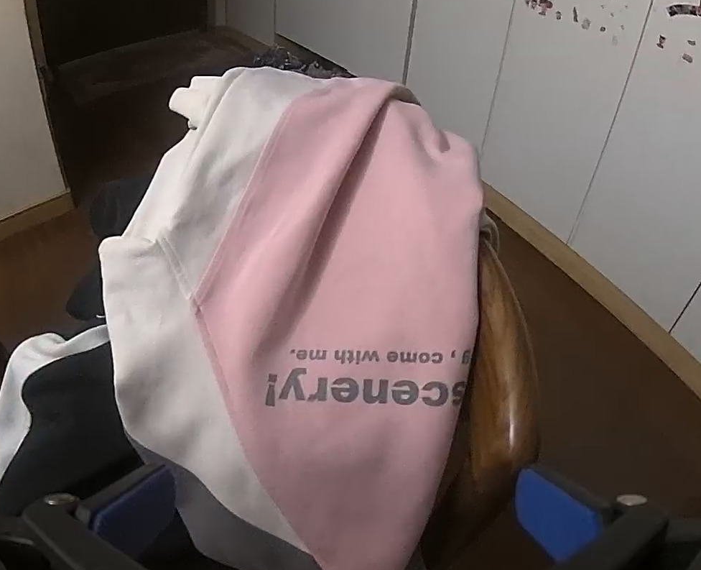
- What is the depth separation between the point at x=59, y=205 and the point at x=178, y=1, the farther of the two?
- 112.3 centimetres
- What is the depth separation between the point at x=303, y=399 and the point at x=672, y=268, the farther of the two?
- 83.4 centimetres
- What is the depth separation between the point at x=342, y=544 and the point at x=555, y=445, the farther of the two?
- 77.0 centimetres
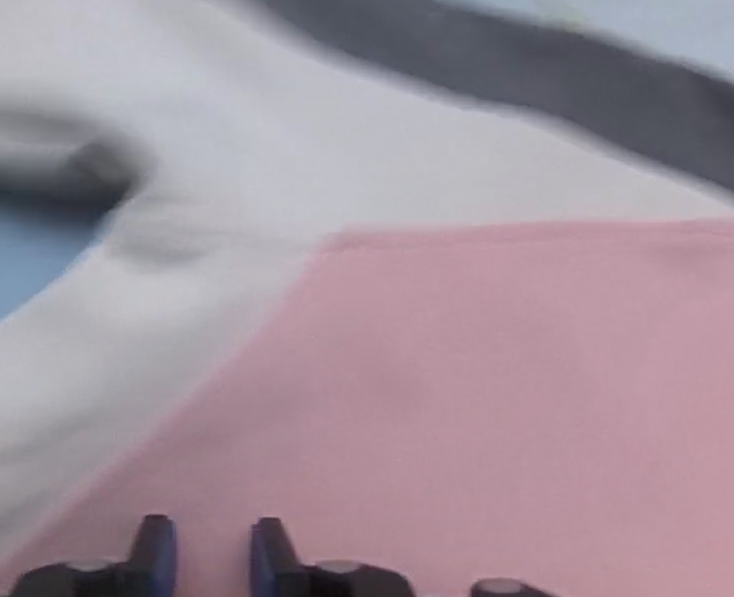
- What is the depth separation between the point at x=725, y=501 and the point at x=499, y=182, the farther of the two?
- 4.1 centimetres
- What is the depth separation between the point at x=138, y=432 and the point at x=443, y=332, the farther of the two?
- 4.1 centimetres
